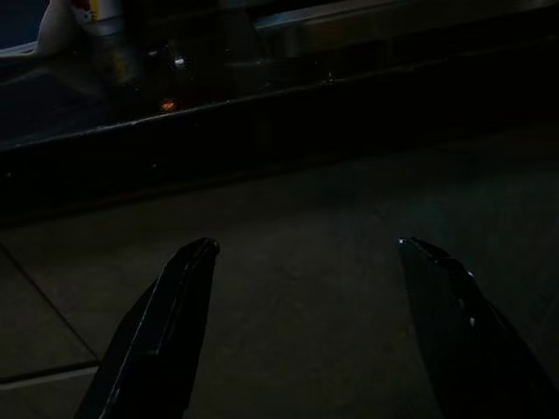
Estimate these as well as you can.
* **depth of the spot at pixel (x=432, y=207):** 28.6cm.
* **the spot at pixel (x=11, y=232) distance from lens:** 24.8cm.
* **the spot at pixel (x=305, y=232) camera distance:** 28.3cm.
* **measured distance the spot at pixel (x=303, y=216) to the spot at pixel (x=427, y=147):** 10.2cm.
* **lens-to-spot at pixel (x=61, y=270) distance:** 27.2cm.
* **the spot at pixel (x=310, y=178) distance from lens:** 25.2cm.
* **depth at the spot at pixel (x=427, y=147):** 24.9cm.
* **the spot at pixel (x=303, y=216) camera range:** 27.3cm.
